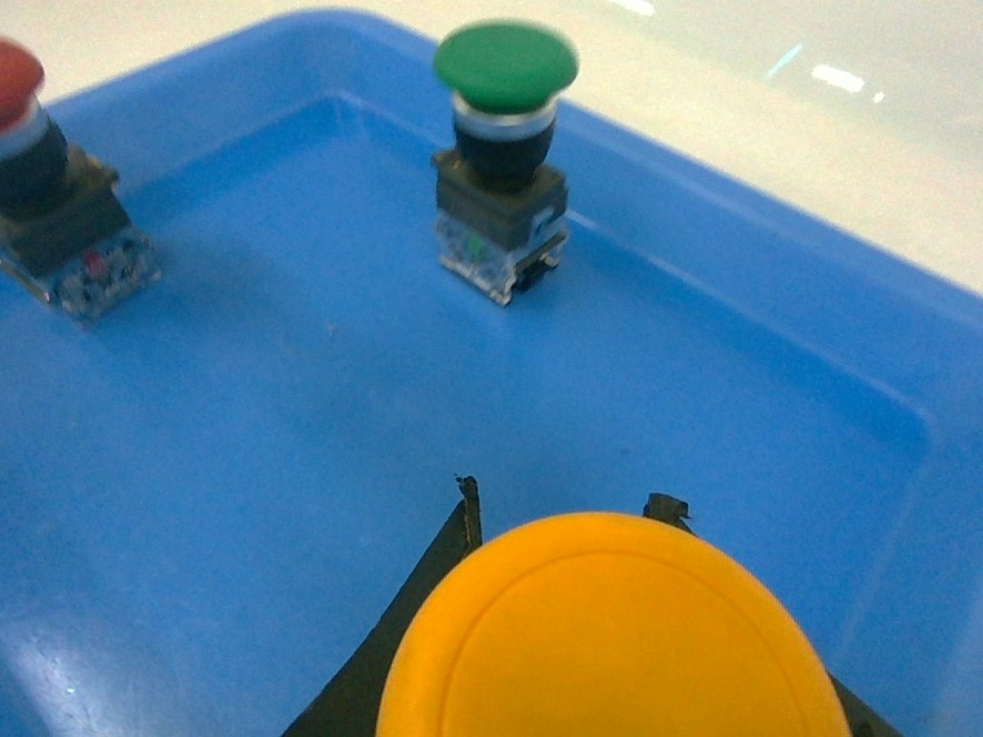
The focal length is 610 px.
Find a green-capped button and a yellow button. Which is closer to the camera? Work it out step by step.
Green-capped button: pixel (507, 68), depth ≈ 15.7 cm
Yellow button: pixel (585, 625), depth ≈ 6.5 cm
Compare the depths: 6.5 < 15.7
Answer: yellow button
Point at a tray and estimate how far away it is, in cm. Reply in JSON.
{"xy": [234, 456], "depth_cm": 17.0}
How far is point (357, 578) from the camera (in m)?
0.151
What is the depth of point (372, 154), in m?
0.260
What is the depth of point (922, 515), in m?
0.159
